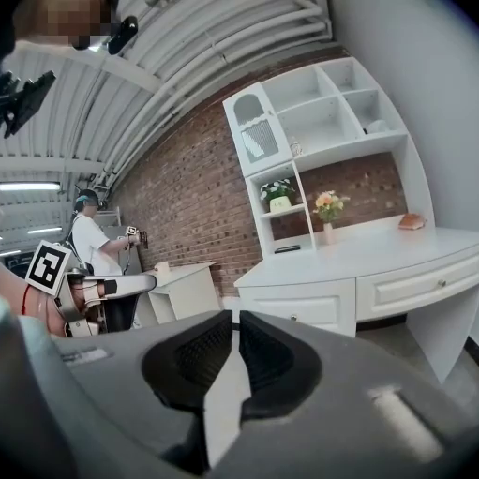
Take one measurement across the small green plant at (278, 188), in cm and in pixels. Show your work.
Physical size: about 19.6 cm
Endpoints: (260, 194), (292, 185)
Apparent size = sqrt((292 - 260)^2 + (194 - 185)^2) = 33 px
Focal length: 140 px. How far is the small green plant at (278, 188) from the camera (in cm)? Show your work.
Depth = focal length * physical size / apparent size = 140 * 19.6 / 33 = 83.2 cm
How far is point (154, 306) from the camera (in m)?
1.020
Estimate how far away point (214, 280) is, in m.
1.422
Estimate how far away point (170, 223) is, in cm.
162.9
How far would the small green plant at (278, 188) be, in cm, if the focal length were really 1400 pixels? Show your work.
Depth = focal length * physical size / apparent size = 1400 * 19.6 / 33 = 831.5 cm
